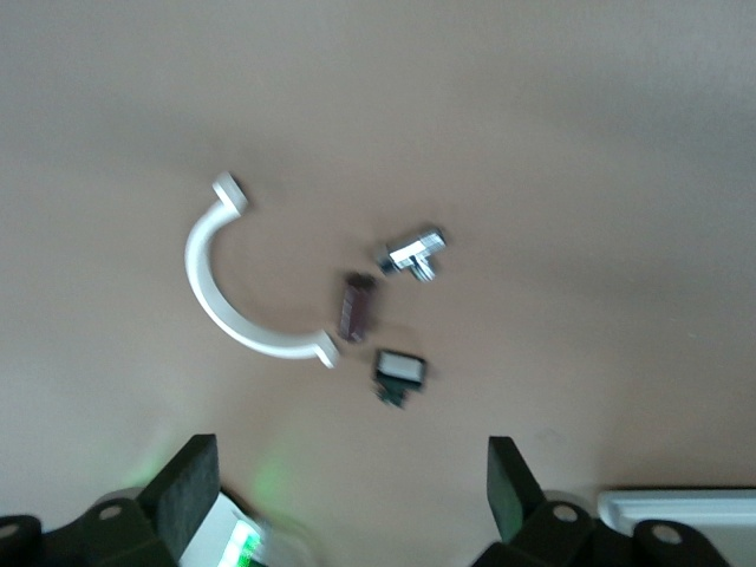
<question>How far would the fingers have to move in a straight line to touch the white curved bracket in centimetres? A rough figure will do. Number only.</question>
<answer>32</answer>
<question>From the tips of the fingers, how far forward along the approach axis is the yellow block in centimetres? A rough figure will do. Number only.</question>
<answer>No yellow block in this image.</answer>
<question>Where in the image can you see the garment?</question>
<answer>Can't see any garment.</answer>
<question>Quick sanity check: is the brown block @ <357, 305> closer than 40 cm to the end effector tips?</question>
<answer>Yes.</answer>
